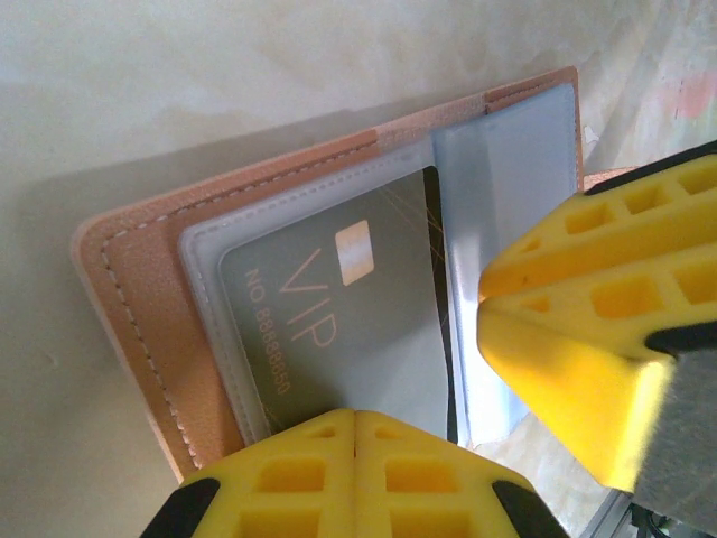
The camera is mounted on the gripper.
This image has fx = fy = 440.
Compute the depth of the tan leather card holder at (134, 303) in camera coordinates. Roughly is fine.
7 cm
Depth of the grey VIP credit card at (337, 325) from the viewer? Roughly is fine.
9 cm
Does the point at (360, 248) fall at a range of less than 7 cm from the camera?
No
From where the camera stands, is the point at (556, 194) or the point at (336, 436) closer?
The point at (336, 436)
